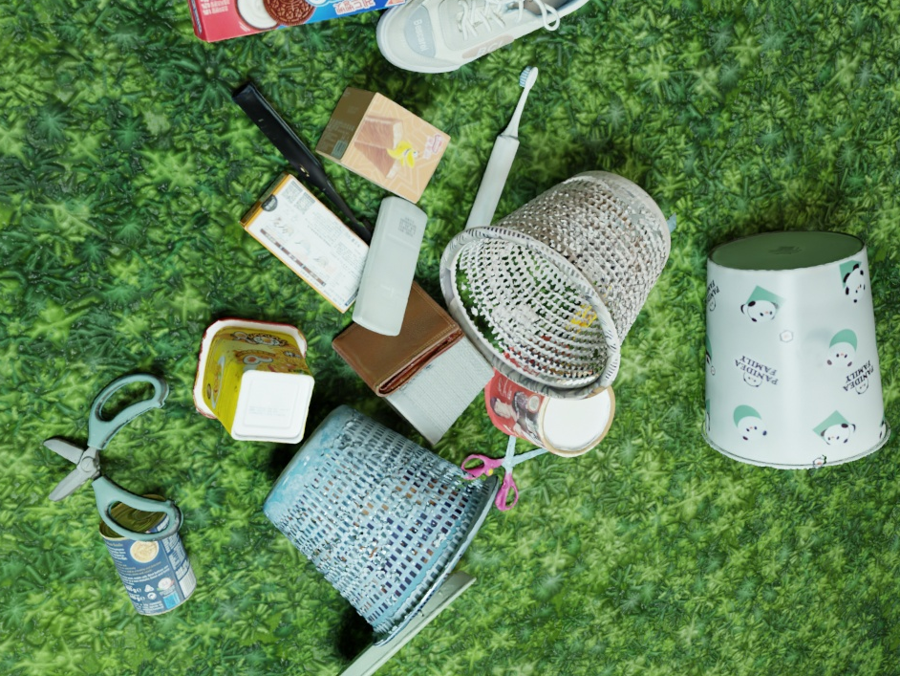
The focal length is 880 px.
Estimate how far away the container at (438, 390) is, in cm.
102.2
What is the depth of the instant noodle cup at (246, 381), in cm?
92.3
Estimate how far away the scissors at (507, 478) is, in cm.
115.2
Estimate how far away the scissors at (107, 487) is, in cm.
91.4
